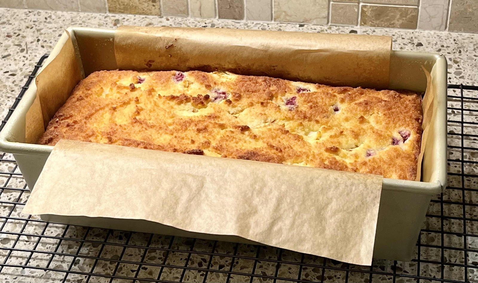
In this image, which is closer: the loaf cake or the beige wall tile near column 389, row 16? loaf cake
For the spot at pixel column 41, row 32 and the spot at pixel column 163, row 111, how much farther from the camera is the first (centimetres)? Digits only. 15.1
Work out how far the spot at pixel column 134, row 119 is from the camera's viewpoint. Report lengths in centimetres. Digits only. 52.6
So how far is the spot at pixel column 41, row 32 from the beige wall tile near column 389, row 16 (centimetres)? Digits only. 28.4
